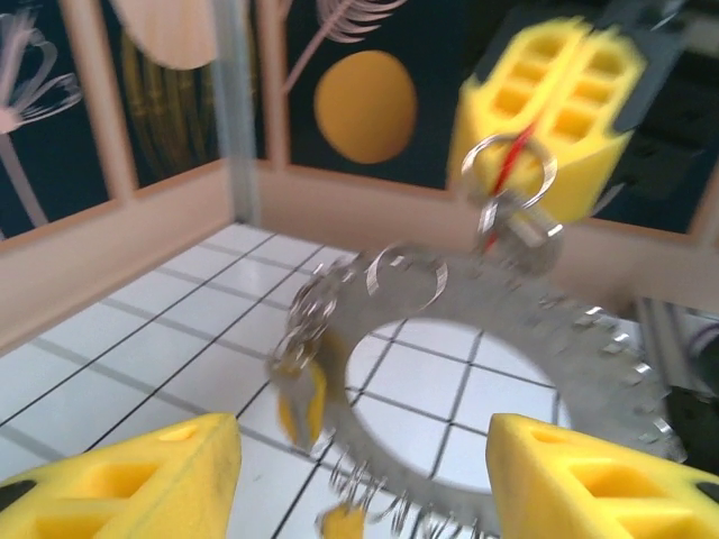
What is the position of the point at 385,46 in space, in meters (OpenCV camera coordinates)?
(0.044, -0.347, 0.680)

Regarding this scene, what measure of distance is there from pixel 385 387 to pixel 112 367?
1.026 ft

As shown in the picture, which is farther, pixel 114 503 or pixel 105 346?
pixel 105 346

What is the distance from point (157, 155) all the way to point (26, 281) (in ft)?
0.875

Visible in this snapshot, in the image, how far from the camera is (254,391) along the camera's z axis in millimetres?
485

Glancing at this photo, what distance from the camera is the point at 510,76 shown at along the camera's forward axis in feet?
0.460

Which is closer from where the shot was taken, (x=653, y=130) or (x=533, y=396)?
(x=653, y=130)

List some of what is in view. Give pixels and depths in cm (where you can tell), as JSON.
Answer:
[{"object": "yellow-headed key", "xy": [301, 399], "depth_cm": 17.3}, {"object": "small split ring", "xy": [510, 167]}]

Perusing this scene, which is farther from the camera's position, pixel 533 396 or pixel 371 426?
pixel 533 396

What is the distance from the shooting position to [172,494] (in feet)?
0.210

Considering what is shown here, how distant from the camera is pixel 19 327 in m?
0.561

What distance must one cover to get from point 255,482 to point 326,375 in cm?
27.5

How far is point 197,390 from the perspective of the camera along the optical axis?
48.1cm

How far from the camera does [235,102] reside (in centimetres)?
80.9

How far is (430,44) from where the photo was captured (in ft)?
2.148

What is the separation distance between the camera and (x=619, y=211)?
2.117ft

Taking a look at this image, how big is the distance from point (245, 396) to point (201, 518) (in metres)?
0.422

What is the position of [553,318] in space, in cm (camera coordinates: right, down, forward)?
(5.3, 1.2, 11.9)
